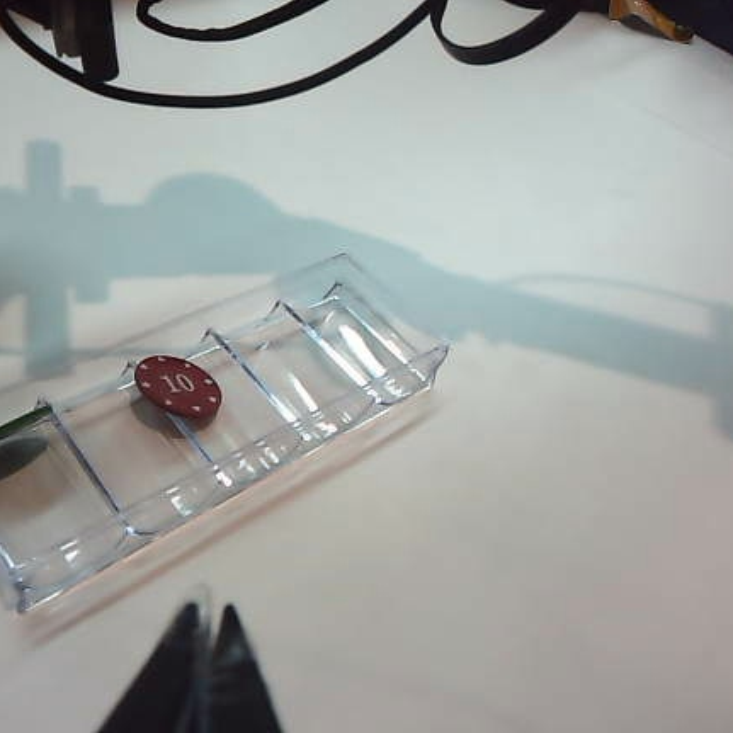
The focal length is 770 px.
Prompt: Which side of the fingers is the tray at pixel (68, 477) on, and how far over? Answer in a sentence.
Response: Measured left/right from the fingertips, the tray sits 74 millimetres left.

Prompt: Which side of the fingers is the red chip on, and how far over? Answer in a sentence.
Response: Measured left/right from the fingertips, the red chip sits 37 millimetres left.

Prompt: Compute the distance along the gripper's forward axis from the finger tips to the red chip. Answer in a sentence.
Response: The remaining forward travel before the fingers are even with the red chip is 211 millimetres.

